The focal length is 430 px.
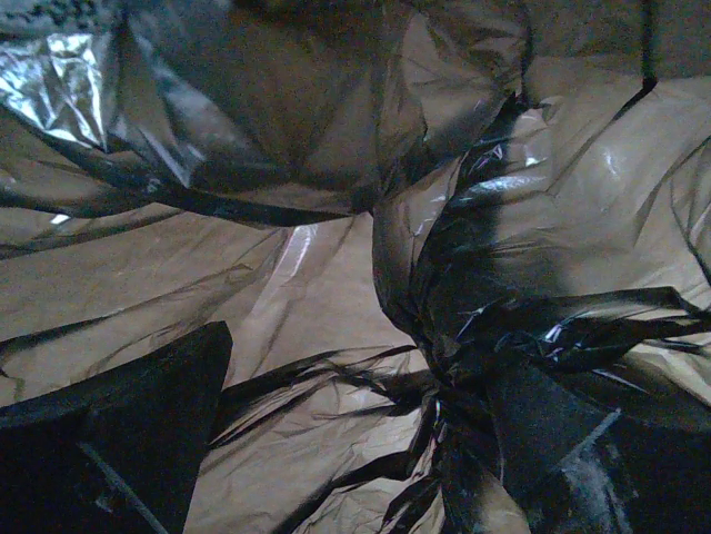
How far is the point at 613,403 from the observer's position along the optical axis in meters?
0.076

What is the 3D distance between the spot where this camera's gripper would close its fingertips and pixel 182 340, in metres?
0.056

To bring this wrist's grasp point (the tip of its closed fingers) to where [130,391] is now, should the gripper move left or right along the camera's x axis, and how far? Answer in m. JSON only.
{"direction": "left", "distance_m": 0.043}

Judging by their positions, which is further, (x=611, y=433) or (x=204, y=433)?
(x=204, y=433)

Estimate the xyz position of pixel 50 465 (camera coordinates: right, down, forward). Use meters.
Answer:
(-0.045, 0.028, 0.063)

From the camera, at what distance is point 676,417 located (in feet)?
0.215

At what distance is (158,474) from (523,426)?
0.088 metres

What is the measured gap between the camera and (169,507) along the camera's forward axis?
4.02 inches

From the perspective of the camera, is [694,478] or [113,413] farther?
[113,413]

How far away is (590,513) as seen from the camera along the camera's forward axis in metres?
0.078

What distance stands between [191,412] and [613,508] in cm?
9.7

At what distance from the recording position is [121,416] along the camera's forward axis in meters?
0.081

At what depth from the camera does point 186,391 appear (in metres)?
0.111

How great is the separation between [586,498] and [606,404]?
0.019 m

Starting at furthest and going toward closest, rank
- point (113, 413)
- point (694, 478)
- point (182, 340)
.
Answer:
point (182, 340) > point (113, 413) > point (694, 478)

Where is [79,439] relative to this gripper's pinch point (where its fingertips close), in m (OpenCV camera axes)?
(-0.043, 0.008, -0.080)

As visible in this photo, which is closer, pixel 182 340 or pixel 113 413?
pixel 113 413

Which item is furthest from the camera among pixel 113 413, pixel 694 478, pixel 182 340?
pixel 182 340

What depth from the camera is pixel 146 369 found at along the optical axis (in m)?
0.093

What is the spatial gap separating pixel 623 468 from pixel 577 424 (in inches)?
0.56

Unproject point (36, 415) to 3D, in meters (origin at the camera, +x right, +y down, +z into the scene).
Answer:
(-0.047, 0.021, 0.063)

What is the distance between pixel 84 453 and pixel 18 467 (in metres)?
0.014

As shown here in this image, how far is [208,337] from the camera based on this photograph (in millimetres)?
127

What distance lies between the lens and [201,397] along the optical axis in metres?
0.122

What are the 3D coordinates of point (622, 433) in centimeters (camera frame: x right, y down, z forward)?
(4.2, 2.6, 6.8)
